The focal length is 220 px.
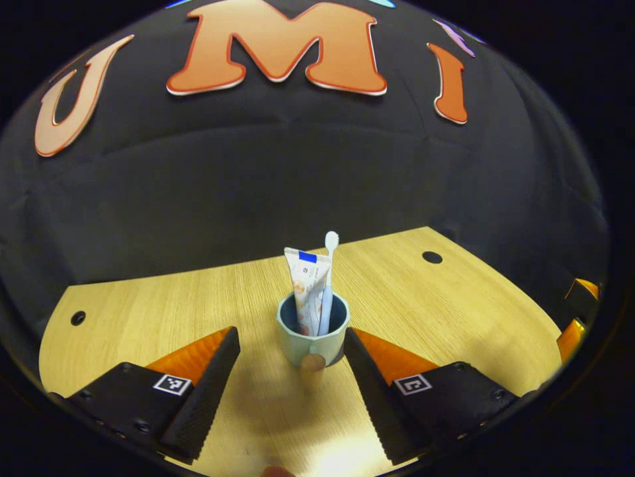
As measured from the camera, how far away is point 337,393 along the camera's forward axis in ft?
0.582

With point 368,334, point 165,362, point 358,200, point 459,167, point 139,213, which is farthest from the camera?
point 459,167

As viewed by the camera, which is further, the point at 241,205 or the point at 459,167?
the point at 459,167

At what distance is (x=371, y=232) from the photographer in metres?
0.490

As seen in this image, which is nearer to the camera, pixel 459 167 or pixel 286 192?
pixel 286 192

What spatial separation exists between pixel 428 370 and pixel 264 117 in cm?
33.1

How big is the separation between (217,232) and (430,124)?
0.519m

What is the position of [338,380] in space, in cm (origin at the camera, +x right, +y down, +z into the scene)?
(3.3, 18.6, 19.4)

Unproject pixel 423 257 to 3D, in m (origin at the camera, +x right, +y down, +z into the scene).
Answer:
(0.242, 0.046, 0.439)

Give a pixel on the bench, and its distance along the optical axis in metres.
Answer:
(459, 311), 0.285 metres

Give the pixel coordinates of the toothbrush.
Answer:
(329,278)

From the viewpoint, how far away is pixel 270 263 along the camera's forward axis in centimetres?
39.8

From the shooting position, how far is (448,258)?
0.434 metres

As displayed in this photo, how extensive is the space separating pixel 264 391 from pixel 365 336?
0.511ft

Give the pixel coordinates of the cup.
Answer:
(313,333)

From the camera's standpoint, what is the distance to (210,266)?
1.186 ft

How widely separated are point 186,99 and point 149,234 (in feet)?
0.814

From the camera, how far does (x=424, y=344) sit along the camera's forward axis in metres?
0.234

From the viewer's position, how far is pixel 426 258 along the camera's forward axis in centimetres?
43.4

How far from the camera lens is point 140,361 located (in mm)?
162
